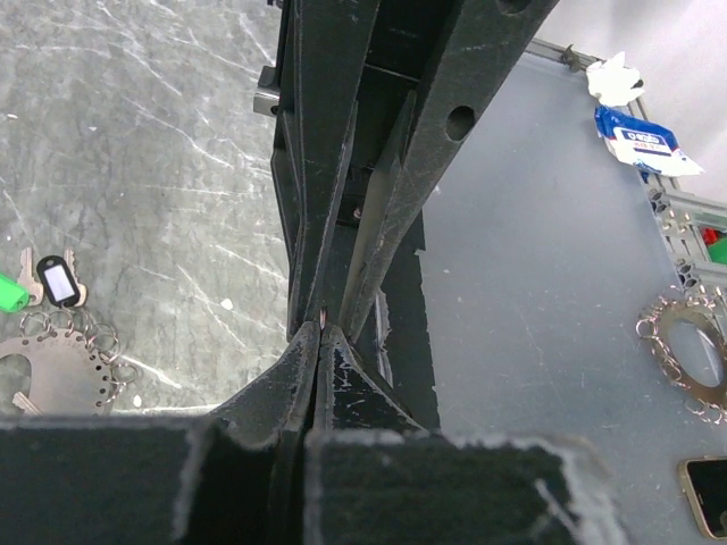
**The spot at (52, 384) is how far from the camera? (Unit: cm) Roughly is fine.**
34 cm.

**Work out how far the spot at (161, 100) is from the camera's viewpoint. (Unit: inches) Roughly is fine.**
Around 20 in.

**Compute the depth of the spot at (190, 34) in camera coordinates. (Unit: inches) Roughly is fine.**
22 in.

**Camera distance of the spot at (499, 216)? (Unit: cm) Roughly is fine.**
About 59 cm.

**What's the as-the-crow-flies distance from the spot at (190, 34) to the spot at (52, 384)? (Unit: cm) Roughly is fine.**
Around 42 cm.

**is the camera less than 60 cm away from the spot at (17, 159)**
Yep

